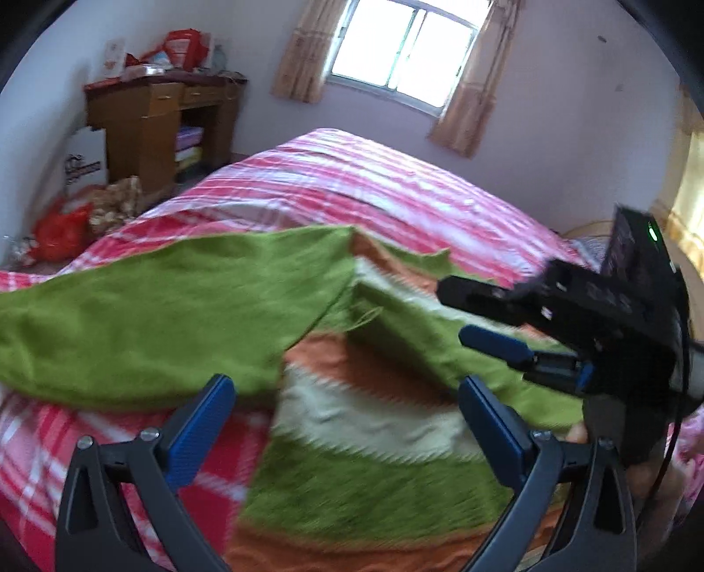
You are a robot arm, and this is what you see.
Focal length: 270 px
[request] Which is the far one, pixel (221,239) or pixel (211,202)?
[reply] pixel (211,202)
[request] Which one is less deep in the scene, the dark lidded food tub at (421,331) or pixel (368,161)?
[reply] can't see any dark lidded food tub
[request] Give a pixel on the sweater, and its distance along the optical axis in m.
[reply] (374,474), 0.12 m
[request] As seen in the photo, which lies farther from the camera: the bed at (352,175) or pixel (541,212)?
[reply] pixel (541,212)
